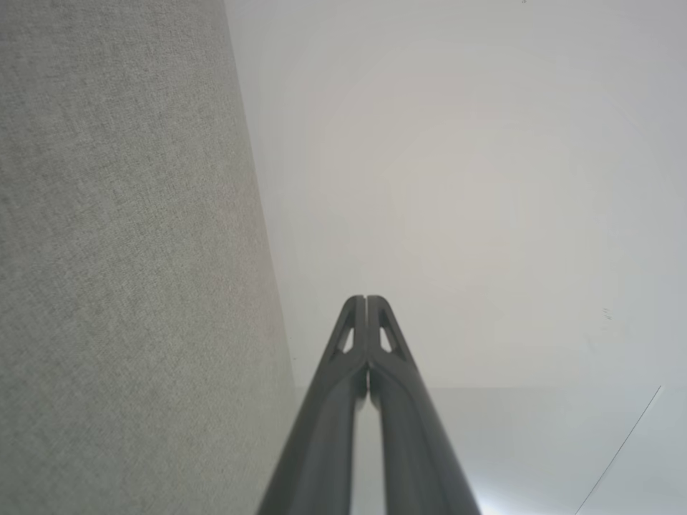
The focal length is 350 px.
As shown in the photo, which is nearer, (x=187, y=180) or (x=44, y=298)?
(x=44, y=298)

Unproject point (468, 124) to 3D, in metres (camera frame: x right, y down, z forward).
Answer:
(0.190, -0.203, 0.518)

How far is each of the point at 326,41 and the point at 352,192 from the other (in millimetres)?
226

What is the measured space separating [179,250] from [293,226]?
15.62 inches

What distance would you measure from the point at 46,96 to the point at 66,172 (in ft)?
0.107

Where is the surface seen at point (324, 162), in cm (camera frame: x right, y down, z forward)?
(-3.1, -15.6, 57.6)

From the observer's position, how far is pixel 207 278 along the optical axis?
0.289m

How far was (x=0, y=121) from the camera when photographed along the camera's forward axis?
137mm

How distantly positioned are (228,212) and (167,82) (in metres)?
0.120

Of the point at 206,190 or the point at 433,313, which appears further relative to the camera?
the point at 433,313

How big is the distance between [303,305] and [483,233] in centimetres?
38.2

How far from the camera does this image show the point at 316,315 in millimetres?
752

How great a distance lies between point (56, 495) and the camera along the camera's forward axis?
165 millimetres

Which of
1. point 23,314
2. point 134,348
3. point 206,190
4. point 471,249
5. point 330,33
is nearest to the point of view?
point 23,314

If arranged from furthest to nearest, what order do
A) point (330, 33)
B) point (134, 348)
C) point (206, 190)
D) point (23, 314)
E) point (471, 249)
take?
point (471, 249) > point (330, 33) > point (206, 190) > point (134, 348) > point (23, 314)

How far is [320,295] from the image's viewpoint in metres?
0.721

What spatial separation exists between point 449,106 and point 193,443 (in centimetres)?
51.0

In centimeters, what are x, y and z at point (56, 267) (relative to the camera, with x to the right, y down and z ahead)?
(-12.7, 0.5, 16.3)

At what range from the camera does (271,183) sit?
23.74 inches

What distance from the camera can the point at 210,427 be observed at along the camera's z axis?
0.973 ft

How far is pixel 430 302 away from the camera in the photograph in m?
0.694

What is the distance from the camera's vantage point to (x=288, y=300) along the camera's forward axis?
0.736 metres

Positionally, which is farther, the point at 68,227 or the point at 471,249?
the point at 471,249
